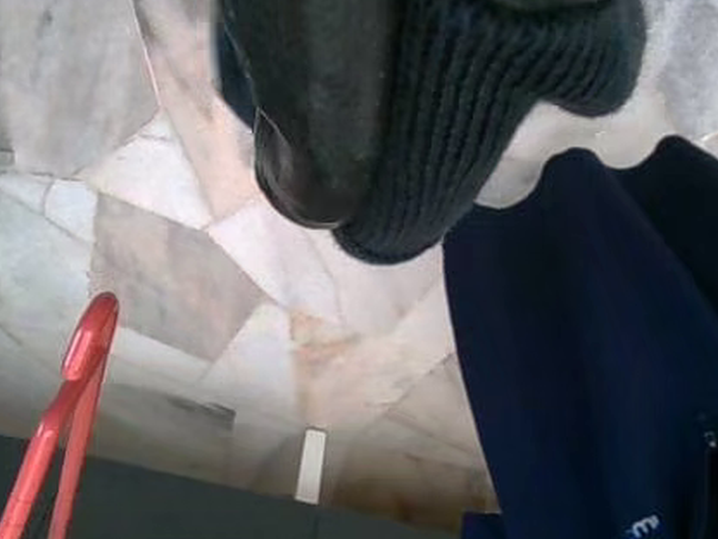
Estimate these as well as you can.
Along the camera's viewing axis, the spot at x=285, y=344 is 1.125 metres out.
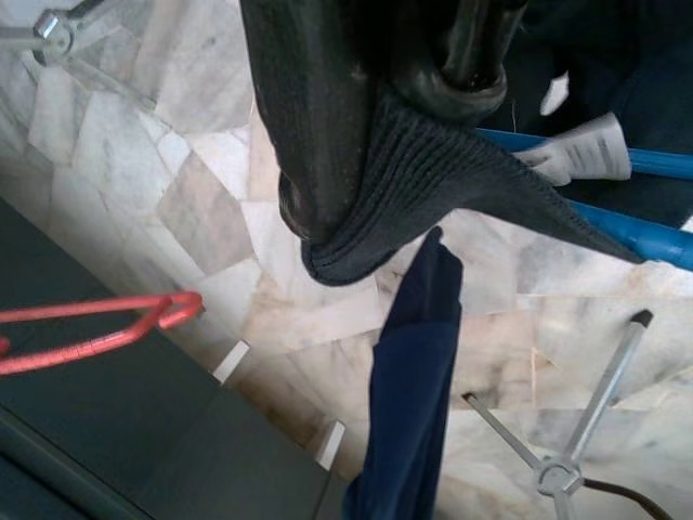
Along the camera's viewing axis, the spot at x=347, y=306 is 1.084 metres out.
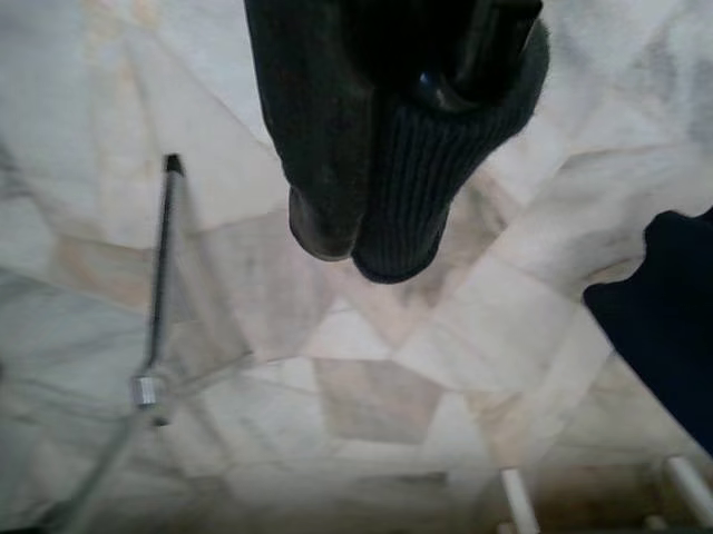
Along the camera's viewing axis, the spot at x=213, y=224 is 0.759 metres out.
